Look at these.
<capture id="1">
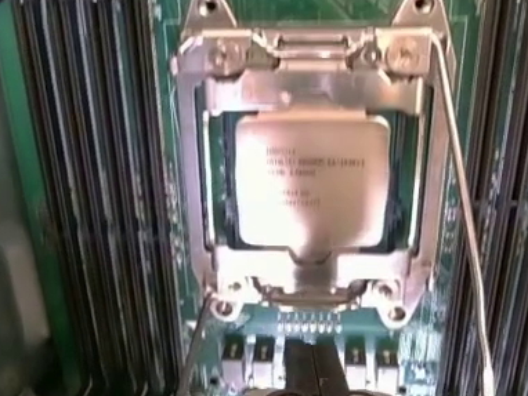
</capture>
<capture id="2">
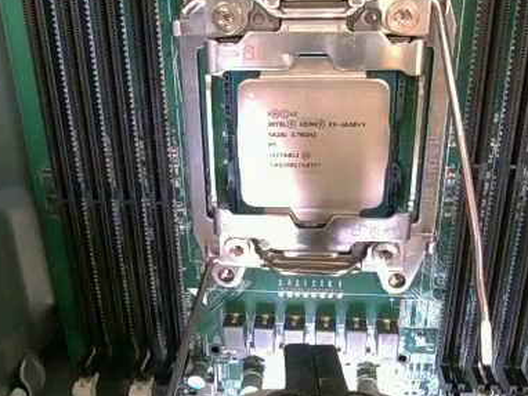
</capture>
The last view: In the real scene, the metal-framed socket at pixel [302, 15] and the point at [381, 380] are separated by 129 millimetres, point to point.
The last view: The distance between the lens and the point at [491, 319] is 176 millimetres.
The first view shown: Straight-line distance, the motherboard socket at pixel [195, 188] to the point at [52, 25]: 60 millimetres.
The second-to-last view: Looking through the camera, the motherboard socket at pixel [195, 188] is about 165 millimetres away.
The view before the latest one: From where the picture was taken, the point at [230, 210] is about 164 millimetres away.
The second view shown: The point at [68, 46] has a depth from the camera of 158 millimetres.
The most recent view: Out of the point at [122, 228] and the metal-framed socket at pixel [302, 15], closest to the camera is the metal-framed socket at pixel [302, 15].
